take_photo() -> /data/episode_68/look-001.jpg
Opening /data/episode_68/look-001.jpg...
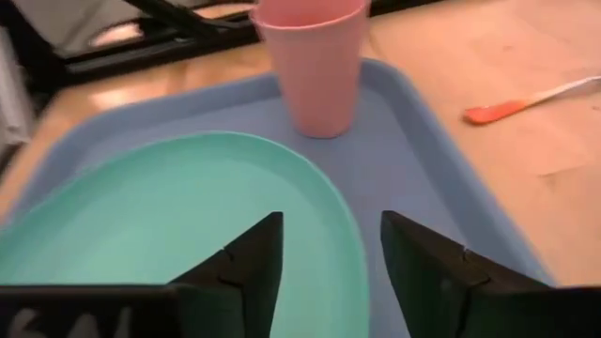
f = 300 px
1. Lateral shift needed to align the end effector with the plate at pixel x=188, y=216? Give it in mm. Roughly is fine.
99 mm to the left or so.
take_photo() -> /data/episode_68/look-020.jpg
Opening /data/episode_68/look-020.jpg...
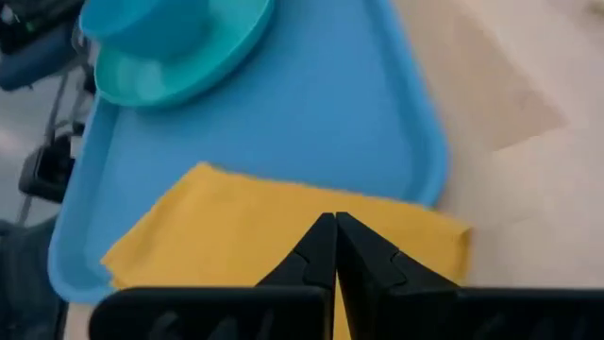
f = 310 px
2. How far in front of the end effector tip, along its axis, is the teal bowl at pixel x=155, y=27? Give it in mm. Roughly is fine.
Something like 226 mm.
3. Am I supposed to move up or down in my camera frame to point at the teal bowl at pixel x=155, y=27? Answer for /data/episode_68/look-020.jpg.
Shift up, then it points at the teal bowl at pixel x=155, y=27.
